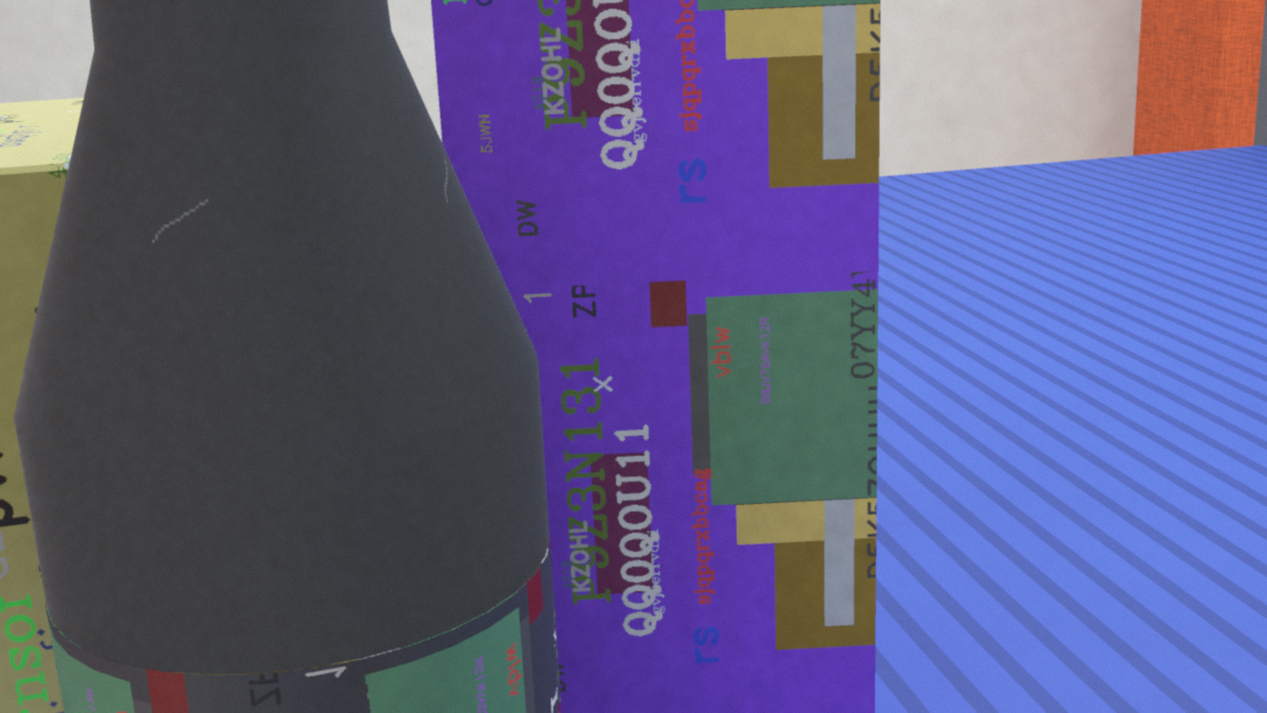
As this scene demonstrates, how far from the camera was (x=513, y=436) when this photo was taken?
161 mm

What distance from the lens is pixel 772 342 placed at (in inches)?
8.45

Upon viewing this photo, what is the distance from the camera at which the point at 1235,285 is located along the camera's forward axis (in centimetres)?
73.0

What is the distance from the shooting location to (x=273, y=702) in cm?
14.9

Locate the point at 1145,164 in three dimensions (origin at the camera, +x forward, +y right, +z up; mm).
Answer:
(1081, 385, 145)

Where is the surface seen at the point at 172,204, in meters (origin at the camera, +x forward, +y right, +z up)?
(0.144, -0.046, 0.015)

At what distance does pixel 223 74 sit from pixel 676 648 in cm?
12.3

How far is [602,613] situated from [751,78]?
0.09 m

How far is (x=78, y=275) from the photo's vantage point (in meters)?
0.15

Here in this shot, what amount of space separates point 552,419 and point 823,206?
5.1cm

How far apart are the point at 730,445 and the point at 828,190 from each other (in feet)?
0.14

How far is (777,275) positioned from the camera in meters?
0.21

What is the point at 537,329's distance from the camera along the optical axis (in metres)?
0.21

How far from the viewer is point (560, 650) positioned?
228 mm

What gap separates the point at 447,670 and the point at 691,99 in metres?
0.09

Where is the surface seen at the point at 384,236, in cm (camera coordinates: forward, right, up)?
(14.9, -2.6, 1.2)

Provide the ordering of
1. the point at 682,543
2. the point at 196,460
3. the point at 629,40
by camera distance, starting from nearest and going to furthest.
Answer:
the point at 196,460 < the point at 629,40 < the point at 682,543

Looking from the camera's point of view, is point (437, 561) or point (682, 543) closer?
point (437, 561)

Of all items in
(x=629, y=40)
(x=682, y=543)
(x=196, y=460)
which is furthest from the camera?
(x=682, y=543)

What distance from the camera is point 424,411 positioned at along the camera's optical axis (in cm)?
14.9

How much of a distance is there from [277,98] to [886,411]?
446mm

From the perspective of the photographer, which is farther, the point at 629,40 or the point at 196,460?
the point at 629,40
